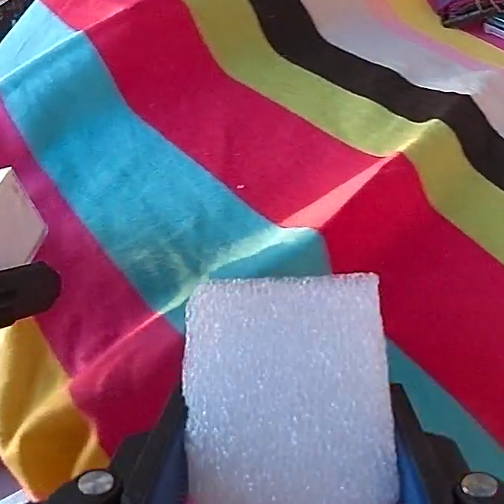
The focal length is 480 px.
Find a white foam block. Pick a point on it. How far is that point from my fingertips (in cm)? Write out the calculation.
Where the fingertips would meet: pixel (288, 413), depth: about 12.9 cm
White foam block: pixel (289, 435), depth: about 10.6 cm
Ahead = object depth - fingertip depth = 10.6 - 12.9 = -2.3 cm
Right of the fingertips: about 0.0 cm
Down from the fingertips: about -0.1 cm
Distance = sqrt(ahead^2 + right^2 + down^2) = sqrt((-2.3)^2 + 0.0^2 + (-0.1)^2) = 2.3 cm
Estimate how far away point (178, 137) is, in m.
0.250
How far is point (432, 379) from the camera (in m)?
0.169
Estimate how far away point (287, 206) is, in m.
0.219
